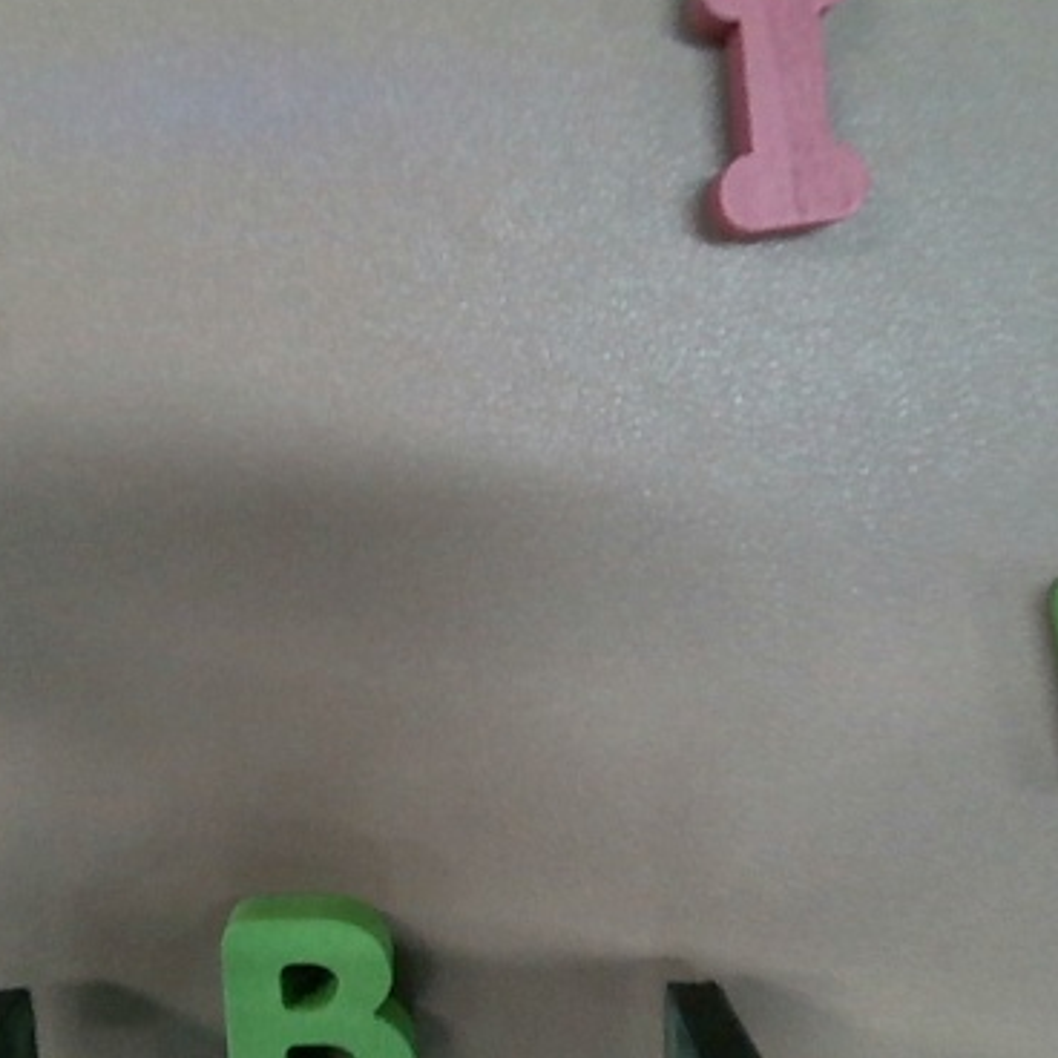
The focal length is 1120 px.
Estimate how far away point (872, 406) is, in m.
0.139
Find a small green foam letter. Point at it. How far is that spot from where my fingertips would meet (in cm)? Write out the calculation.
Where the fingertips would meet: at (352, 1010), depth ≈ 16.4 cm
Small green foam letter: at (320, 1033), depth ≈ 14.4 cm
Forward = object depth - fingertip depth = 14.4 - 16.4 = -2.0 cm
Right of the fingertips ≈ -0.3 cm
Down from the fingertips ≈ -0.4 cm
Distance = √(forward² + right² + down²) = √((-2.0)² + (-0.3)² + (-0.4)²) = 2.1 cm
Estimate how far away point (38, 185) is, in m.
0.136
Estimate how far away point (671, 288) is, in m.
0.137
